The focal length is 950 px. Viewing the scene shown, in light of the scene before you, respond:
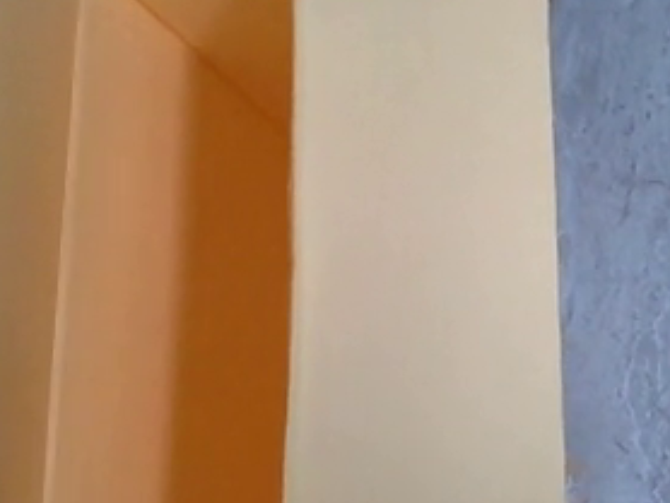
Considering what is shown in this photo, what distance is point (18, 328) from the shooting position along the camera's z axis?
0.442ft

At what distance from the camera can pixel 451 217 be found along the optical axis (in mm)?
135

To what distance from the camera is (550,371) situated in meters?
0.13

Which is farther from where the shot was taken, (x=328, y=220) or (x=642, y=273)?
(x=642, y=273)

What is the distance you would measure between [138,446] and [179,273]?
1.36 inches

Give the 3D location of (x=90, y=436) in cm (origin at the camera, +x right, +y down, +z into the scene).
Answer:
(-4.1, 3.1, 15.4)

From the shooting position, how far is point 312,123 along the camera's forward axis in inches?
5.48

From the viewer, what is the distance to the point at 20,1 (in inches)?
5.29

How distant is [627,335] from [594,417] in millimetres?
21

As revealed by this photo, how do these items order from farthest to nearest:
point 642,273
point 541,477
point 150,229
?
1. point 642,273
2. point 150,229
3. point 541,477

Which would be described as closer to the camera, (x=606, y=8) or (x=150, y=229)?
(x=150, y=229)

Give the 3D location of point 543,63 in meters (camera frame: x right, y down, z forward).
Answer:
(0.029, -0.027, 0.142)

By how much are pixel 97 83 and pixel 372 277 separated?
6.3 cm

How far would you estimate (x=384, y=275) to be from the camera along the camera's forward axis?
13.3cm

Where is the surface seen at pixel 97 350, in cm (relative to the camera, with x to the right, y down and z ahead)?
(-4.1, 1.7, 15.7)

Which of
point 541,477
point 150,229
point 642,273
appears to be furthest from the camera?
point 642,273

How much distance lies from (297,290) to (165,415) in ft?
0.17

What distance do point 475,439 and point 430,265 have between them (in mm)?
24

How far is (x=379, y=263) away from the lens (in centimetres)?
13.4

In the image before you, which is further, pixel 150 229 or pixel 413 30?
pixel 150 229

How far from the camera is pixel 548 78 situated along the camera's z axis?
141 mm

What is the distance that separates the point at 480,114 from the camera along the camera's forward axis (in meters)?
0.14
